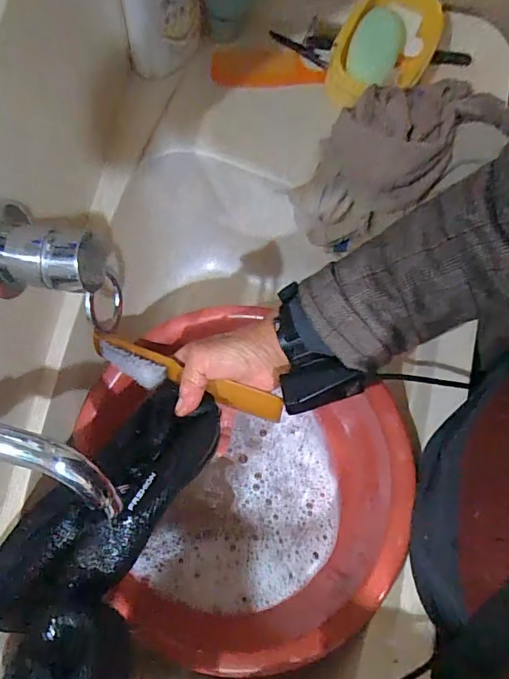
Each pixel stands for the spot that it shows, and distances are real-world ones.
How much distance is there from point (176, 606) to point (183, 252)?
0.440 metres

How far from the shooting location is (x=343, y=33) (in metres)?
0.545

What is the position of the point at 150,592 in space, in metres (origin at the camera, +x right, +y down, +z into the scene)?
(-0.114, 0.277, 0.467)

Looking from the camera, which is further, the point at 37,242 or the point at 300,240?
the point at 300,240

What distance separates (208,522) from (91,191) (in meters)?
0.414

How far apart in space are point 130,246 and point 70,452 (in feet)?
1.176

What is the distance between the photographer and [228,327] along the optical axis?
504mm

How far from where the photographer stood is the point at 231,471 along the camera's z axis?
0.527 metres

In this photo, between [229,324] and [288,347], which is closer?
[288,347]

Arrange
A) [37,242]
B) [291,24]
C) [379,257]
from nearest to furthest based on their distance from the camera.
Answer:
1. [37,242]
2. [379,257]
3. [291,24]

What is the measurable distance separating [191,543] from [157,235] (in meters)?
0.385

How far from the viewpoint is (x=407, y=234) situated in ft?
1.229

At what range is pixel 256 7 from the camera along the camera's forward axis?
0.567 meters

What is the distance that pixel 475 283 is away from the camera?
0.360 meters

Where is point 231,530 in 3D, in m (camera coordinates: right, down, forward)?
(-0.026, 0.219, 0.508)

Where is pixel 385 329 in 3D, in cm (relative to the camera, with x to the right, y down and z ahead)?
(10.0, -0.5, 38.1)

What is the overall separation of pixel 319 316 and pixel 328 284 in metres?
0.025

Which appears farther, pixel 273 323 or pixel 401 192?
pixel 401 192

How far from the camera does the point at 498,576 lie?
0.950ft

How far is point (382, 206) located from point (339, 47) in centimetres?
18.9

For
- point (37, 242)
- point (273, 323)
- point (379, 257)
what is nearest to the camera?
point (37, 242)

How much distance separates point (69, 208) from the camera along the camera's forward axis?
1.862 ft

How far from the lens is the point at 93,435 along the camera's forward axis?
0.491 meters
